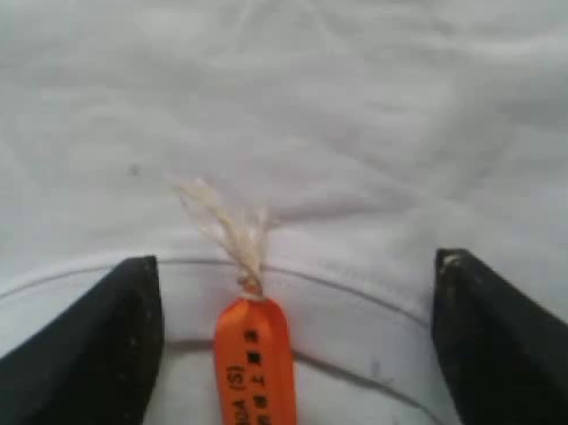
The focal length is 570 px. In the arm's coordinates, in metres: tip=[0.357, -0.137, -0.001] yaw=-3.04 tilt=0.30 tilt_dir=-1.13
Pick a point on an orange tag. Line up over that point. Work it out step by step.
Orange tag: pixel (252, 365)
Spot straight below the gripper: (302, 271)
Error right in the picture ~ -0.010 m
Error up in the picture ~ -0.017 m
Picture right, in the arm's axes = (cos(yaw), sin(yaw)) = (cos(-3.04), sin(-3.04)) = (-0.995, -0.101)
Picture up, in the arm's axes = (-sin(yaw), cos(yaw)) = (0.101, -0.995)
Move = error right * picture right + error up * picture up = -0.010 * (-0.995, -0.101) + (-0.017) * (0.101, -0.995) = (0.008, 0.018) m
Target = tip + move = (0.357, -0.137) + (0.008, 0.018) = (0.365, -0.119) m
Distance to move = sqrt(0.008**2 + 0.018**2) = 0.01970 m
Lined up already (within 0.02 m)? 0.01970 < 0.02, so yes
